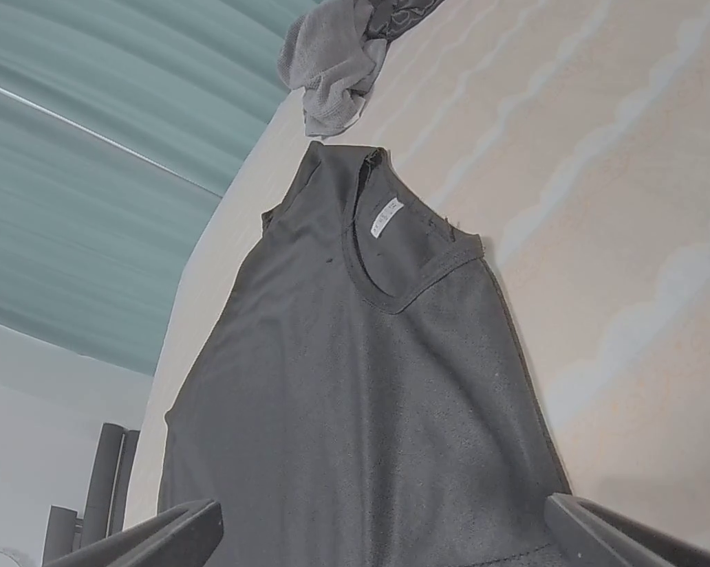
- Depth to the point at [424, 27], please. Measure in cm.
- 40.6 cm
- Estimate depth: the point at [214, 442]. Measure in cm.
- 37.2 cm
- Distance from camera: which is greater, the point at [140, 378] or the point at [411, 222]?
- the point at [140, 378]
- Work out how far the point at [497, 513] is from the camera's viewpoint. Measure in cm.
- 10.7 cm
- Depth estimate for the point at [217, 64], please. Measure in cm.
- 140.0 cm
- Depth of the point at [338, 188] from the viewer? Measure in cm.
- 33.9 cm
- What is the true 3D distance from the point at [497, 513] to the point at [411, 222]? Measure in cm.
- 17.9 cm
